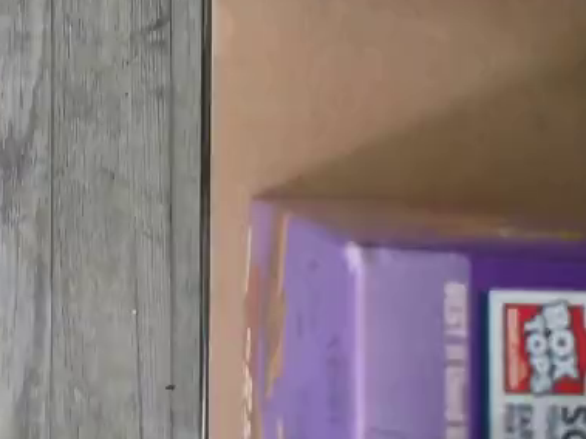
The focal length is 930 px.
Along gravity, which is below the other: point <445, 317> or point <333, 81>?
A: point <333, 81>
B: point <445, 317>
A
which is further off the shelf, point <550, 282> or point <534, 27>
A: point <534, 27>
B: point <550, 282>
B
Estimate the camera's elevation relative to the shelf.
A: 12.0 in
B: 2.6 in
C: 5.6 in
A
